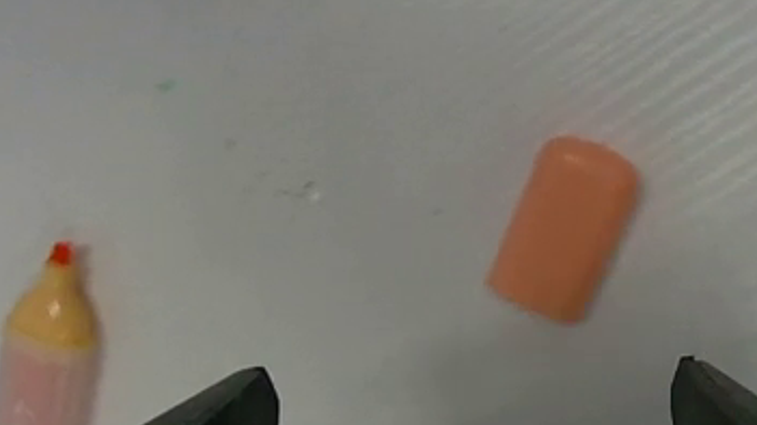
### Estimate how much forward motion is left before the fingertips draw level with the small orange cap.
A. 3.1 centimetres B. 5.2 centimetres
B. 5.2 centimetres

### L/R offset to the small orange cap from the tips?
right 1.9 centimetres

